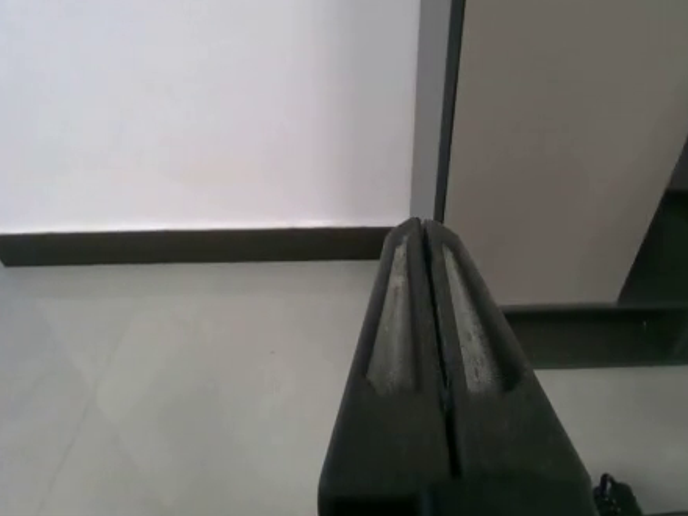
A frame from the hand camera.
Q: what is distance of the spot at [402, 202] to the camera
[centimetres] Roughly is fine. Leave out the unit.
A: 53
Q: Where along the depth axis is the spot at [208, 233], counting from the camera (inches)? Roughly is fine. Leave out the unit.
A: 22
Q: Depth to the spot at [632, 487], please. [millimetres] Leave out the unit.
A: 365
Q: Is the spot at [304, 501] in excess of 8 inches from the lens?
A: Yes.
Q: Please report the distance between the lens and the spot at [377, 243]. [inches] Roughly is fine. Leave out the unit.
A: 22
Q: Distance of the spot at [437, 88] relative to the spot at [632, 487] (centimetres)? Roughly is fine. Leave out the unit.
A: 32
